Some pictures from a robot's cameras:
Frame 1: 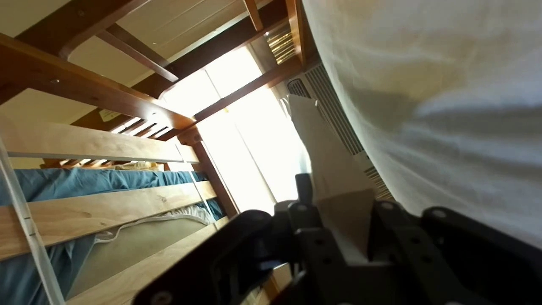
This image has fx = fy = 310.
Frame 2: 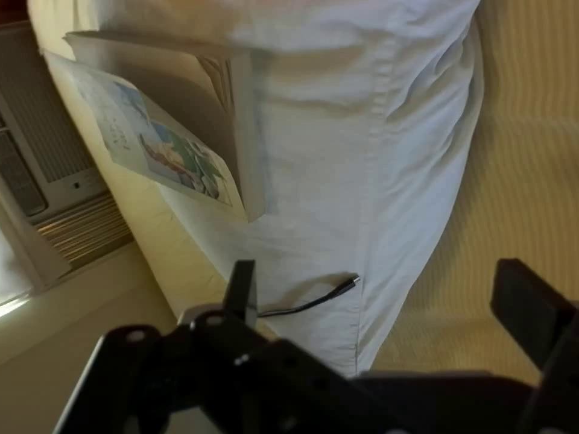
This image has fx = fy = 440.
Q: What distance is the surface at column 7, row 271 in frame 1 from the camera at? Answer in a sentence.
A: It's 41.1 cm away.
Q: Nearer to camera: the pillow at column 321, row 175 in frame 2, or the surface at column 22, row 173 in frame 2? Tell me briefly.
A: the pillow at column 321, row 175 in frame 2
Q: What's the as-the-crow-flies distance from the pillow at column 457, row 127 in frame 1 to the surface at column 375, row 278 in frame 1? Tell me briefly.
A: Approximately 10.8 cm.
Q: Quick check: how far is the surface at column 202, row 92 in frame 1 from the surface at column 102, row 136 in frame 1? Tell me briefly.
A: About 61.2 cm, straight-line.
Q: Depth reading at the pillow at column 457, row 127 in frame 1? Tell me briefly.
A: Roughly 15.9 cm from the viewpoint.
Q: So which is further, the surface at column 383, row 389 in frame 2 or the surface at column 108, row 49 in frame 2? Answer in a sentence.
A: The surface at column 108, row 49 in frame 2, it's more distant.
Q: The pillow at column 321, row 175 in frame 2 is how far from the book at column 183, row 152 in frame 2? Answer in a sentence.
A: The distance is about 12.0 cm.
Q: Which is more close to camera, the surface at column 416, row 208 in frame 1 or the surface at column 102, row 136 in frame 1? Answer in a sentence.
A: It's the surface at column 416, row 208 in frame 1.
